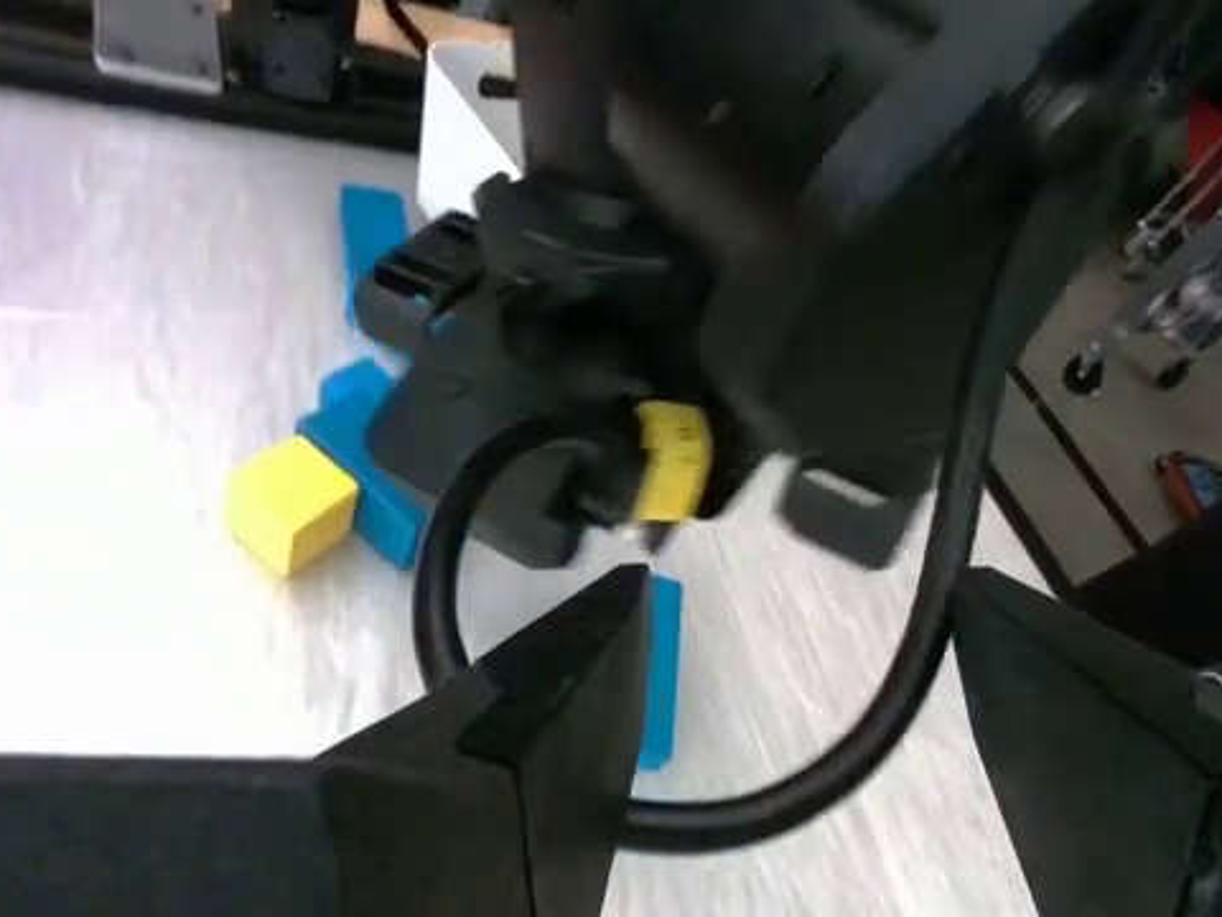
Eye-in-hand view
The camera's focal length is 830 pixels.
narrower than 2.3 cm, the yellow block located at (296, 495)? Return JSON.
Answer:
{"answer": false}
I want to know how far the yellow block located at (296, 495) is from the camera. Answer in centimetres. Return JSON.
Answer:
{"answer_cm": 27.7}
